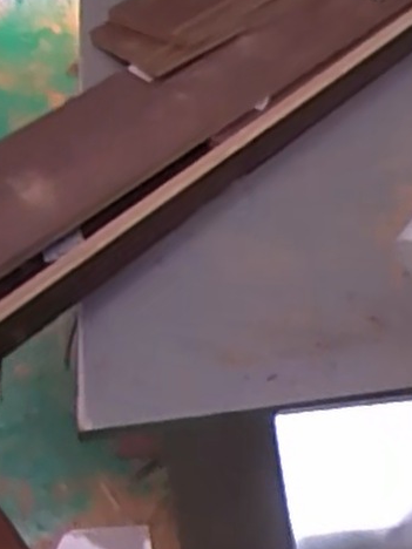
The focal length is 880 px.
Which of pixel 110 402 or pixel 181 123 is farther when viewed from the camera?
pixel 181 123

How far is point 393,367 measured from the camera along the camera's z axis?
0.76 metres

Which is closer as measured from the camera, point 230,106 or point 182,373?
point 182,373

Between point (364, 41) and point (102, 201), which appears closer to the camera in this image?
point (102, 201)

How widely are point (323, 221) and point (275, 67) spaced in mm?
223

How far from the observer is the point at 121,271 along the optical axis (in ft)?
2.87

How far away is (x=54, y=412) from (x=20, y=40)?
4.758 ft

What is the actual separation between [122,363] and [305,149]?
1.066 ft

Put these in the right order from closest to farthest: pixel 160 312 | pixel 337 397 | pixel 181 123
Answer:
pixel 337 397, pixel 160 312, pixel 181 123

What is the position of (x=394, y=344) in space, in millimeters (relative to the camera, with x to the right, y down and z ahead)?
(169, 62, 785)

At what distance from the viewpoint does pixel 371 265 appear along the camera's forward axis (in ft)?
2.81

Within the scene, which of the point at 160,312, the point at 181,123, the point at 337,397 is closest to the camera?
the point at 337,397

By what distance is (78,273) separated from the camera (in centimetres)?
85.4

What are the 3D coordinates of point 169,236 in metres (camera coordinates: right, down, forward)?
(-0.037, -0.039, 0.895)

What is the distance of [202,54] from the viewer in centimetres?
102.1

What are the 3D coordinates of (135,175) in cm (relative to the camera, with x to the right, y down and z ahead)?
(-7.2, -10.1, 89.1)

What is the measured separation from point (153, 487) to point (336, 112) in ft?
3.00

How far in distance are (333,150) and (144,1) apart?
0.35m

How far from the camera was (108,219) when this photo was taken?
86.9 centimetres

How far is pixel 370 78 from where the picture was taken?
3.307 feet

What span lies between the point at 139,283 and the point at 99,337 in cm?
7.3

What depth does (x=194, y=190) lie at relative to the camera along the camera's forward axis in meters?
0.91

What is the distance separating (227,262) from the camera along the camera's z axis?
2.872ft
